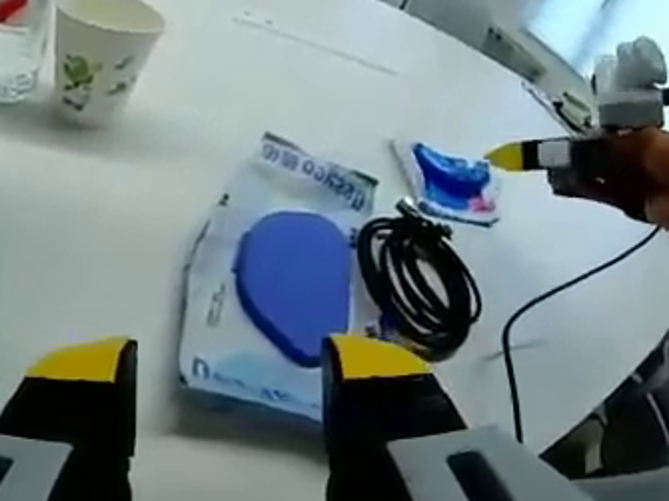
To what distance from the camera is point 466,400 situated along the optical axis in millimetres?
268

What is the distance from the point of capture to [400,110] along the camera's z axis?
0.53m

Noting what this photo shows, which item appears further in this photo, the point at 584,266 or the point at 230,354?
the point at 584,266

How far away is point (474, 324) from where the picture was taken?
12.72 inches

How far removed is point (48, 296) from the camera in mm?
164

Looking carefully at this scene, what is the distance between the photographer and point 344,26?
27.50 inches

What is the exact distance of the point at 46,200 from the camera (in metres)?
0.19

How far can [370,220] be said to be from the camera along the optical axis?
0.33 meters

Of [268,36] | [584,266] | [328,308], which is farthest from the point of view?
[584,266]

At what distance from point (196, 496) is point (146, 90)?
0.957 ft

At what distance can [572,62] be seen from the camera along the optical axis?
2237 millimetres

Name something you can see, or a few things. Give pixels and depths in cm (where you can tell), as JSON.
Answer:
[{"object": "blue lid", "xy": [286, 280], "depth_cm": 23.9}, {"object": "blue packet", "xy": [450, 180], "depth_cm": 42.5}, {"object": "black coiled cable", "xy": [418, 280]}, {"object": "paper cup", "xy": [104, 52], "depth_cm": 19.7}, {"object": "thin cable", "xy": [568, 286]}]

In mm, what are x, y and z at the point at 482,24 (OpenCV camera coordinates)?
(708, -926, 1598)

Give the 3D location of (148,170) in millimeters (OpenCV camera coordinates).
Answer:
(-117, -49, 246)

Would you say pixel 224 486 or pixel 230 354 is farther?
pixel 230 354

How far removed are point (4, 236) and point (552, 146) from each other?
391 mm

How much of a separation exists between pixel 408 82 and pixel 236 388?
23.11 inches

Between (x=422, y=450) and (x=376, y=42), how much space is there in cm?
77.9
